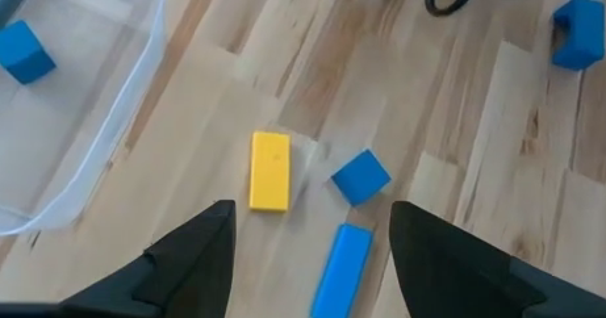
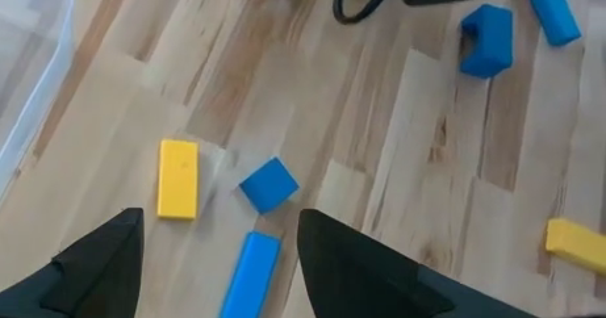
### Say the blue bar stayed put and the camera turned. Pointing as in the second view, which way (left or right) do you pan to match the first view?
left

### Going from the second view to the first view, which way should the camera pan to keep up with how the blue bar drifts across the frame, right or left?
right

